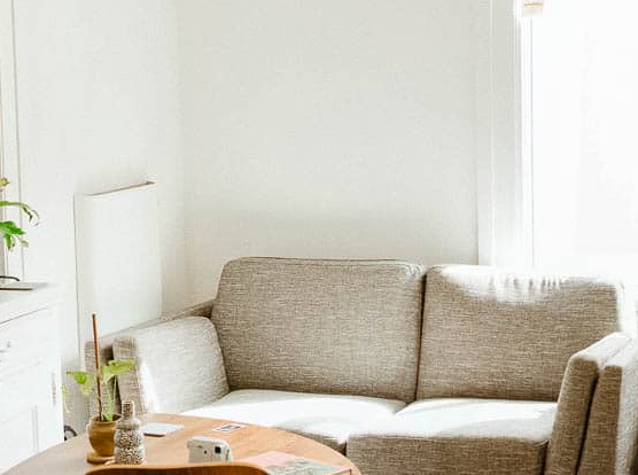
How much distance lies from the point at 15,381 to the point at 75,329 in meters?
0.79

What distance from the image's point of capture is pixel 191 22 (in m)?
6.07

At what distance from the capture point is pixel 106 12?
5537 mm

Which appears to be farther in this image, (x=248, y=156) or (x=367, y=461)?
(x=248, y=156)

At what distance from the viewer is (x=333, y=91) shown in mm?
5883

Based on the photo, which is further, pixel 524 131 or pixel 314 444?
pixel 524 131

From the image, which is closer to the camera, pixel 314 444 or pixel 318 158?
pixel 314 444

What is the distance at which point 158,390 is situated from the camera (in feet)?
16.9

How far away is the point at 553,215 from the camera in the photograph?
5.76 metres

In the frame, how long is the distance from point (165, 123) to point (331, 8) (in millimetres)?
760

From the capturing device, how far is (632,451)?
4.86m

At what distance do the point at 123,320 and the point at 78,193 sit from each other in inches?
21.6

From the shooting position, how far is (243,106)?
6.03 m

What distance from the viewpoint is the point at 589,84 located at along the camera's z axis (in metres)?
5.66

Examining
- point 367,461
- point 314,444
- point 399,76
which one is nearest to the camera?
point 314,444

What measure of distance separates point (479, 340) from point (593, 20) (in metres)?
1.23

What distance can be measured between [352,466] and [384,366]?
1707mm

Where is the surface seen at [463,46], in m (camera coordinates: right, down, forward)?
(0.52, -0.68, 5.68)

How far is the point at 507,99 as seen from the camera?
565 centimetres

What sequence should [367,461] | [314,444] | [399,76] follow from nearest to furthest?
[314,444] → [367,461] → [399,76]

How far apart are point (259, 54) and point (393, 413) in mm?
1550

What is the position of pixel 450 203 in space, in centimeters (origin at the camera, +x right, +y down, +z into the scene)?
(48, -12, 575)

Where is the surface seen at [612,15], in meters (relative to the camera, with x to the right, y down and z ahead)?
(1.04, -0.79, 5.60)
